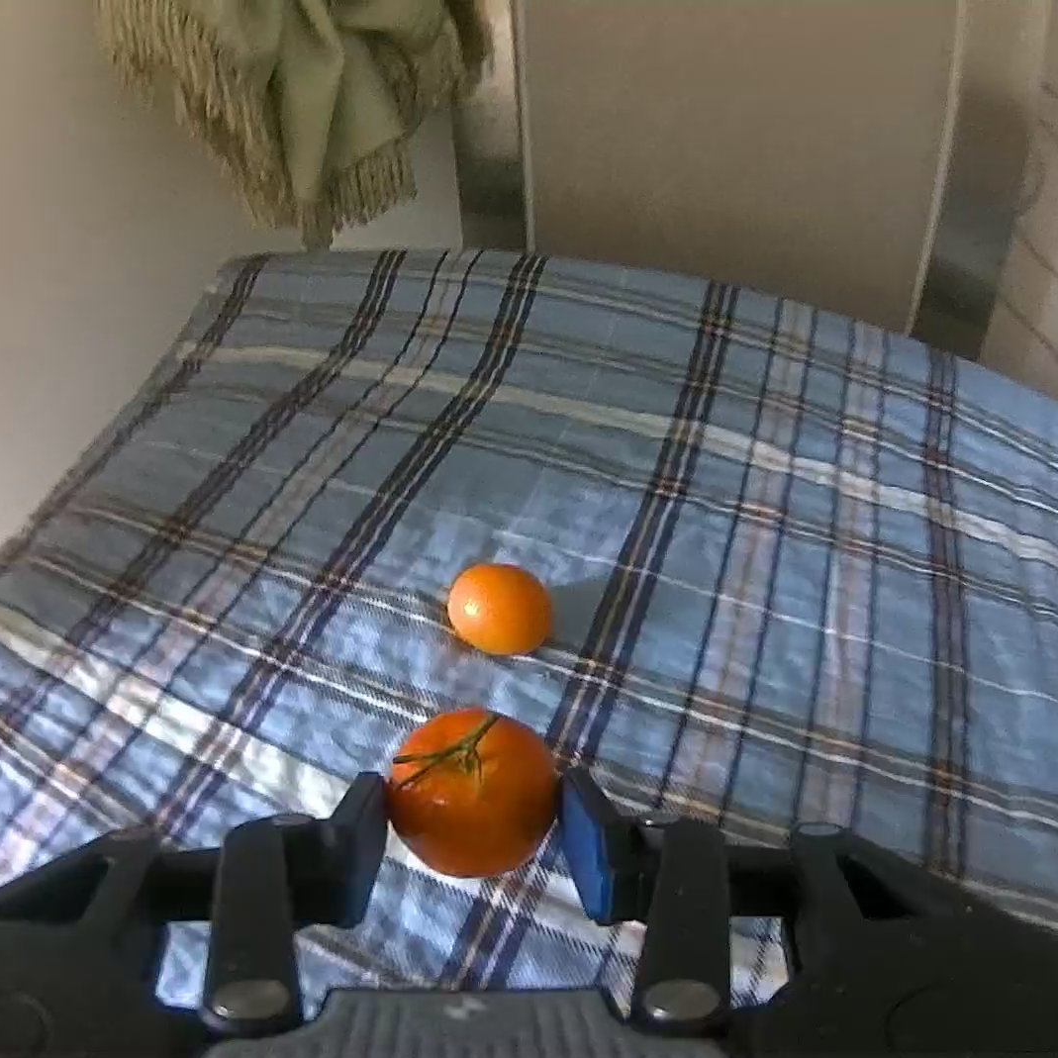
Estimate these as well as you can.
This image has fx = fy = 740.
Query: Set the gripper width for the small orange fruit at x=497, y=605: how wide is it?
Result: 3.4 centimetres.
Query: Report the depth value at the small orange fruit at x=497, y=605.
Result: 23.4 centimetres.
